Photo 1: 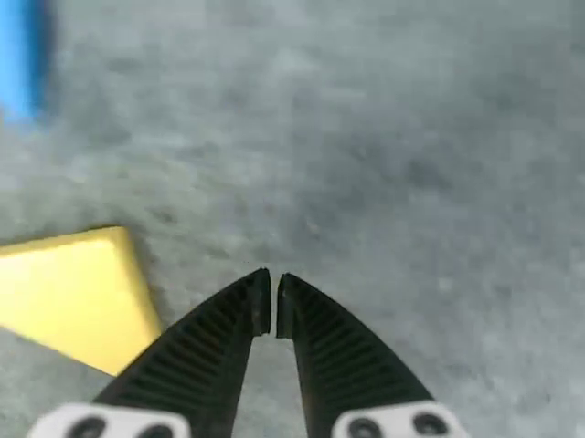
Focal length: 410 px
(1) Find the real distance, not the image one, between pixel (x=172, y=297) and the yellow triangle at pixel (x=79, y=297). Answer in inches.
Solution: 1.1
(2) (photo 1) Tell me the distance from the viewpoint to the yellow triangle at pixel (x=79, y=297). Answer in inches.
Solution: 5.2
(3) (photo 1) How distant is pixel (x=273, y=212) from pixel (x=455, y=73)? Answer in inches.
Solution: 2.5
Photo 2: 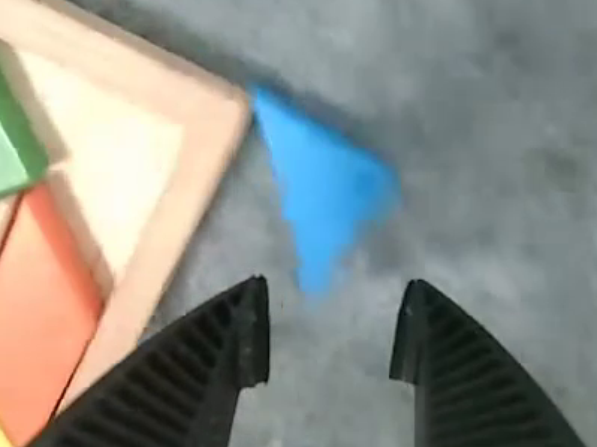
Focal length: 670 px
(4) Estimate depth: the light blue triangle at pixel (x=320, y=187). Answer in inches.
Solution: 5.8
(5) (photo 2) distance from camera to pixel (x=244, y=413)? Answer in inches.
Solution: 7.1
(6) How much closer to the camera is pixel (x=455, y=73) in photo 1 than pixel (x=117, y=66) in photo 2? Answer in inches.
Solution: 1.0
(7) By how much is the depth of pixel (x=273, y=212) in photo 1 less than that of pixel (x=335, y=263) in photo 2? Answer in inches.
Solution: 1.3
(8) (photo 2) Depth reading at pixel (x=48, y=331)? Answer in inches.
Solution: 6.4
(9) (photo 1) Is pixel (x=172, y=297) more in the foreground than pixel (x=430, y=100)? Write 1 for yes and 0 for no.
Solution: 0
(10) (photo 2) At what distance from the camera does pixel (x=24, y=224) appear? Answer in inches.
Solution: 5.9
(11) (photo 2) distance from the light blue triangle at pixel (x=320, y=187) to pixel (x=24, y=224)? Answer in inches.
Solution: 2.6
